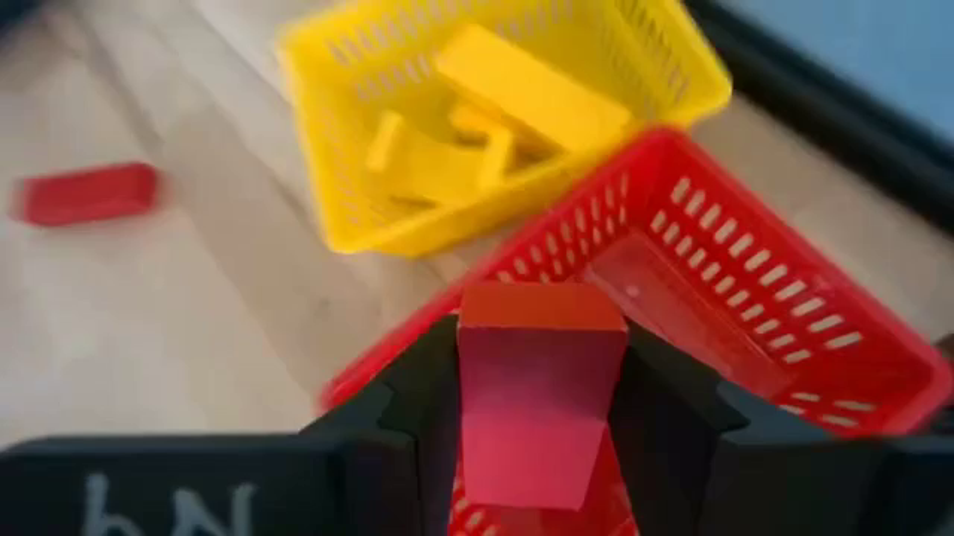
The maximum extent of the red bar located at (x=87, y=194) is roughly 0.083 m.
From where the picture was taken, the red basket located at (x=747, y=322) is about 0.194 m away.
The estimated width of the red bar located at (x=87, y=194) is 0.029 m.
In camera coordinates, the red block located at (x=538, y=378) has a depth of 0.092 m.
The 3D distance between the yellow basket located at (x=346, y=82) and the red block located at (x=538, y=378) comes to 0.187 m.
